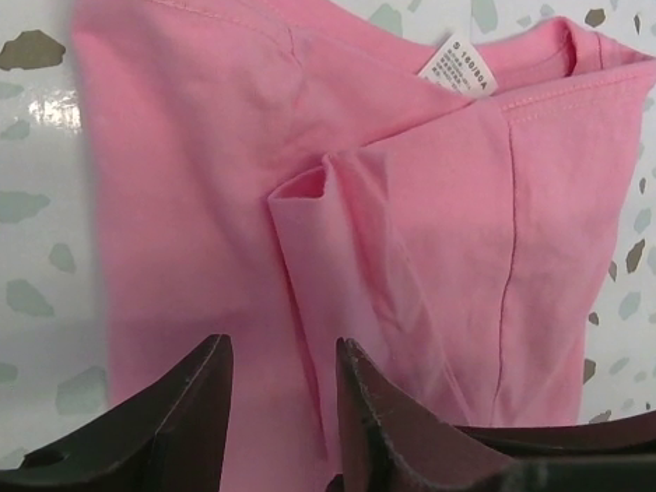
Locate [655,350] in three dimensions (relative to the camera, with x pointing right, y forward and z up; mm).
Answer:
(195, 326, -62)

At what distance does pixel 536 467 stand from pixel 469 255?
20.2cm

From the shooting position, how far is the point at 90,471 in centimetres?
6.1

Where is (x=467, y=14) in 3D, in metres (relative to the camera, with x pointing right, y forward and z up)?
(0.058, 0.227, 0.095)

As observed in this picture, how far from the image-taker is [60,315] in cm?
16.9

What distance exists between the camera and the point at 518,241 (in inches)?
9.11

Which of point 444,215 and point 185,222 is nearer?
point 185,222

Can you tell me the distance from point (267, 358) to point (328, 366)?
22mm

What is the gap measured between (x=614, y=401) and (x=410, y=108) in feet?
0.728

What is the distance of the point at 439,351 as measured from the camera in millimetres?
229

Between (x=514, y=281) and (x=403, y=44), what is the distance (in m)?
0.109

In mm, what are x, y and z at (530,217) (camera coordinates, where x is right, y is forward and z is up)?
(85, 230, 12)

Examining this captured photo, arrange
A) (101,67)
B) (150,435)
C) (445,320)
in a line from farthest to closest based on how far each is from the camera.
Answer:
1. (445,320)
2. (101,67)
3. (150,435)

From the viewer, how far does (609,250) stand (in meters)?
0.262

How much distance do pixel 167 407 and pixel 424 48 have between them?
17.6cm

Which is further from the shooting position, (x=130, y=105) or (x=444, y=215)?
(x=444, y=215)

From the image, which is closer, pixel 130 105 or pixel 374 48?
pixel 130 105

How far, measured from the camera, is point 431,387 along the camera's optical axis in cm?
22.6

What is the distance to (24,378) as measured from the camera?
166mm

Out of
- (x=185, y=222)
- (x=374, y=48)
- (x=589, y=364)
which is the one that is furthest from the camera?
(x=589, y=364)

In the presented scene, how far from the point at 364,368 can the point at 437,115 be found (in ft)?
0.421

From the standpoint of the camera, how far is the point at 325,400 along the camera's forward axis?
0.677ft

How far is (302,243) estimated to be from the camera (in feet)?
0.602
